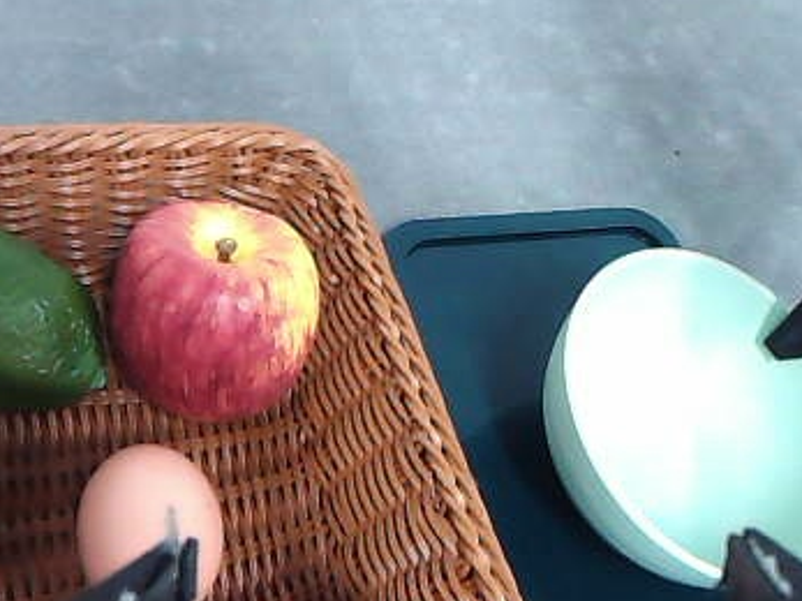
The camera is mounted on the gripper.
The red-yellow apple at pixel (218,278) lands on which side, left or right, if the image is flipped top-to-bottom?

left

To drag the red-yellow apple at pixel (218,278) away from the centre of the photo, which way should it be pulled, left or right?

left

